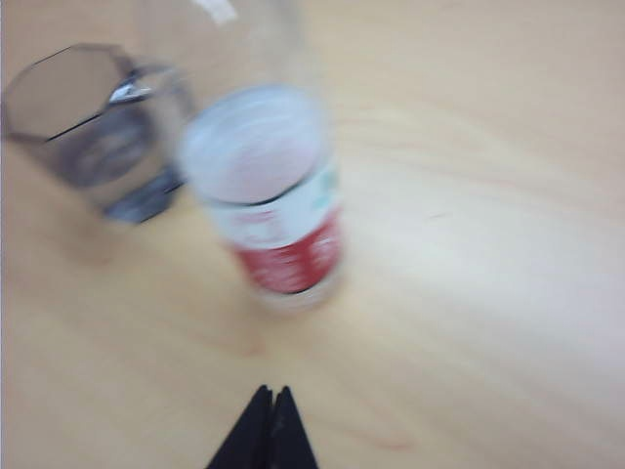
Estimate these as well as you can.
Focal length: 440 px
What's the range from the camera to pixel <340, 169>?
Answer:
33.6 centimetres
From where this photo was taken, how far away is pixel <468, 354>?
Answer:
25.7 centimetres
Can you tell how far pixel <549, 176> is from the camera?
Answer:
30.6 centimetres
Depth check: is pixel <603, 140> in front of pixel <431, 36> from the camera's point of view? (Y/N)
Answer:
Y
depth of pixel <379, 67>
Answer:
38.2 centimetres
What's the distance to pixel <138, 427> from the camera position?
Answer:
26.3 centimetres
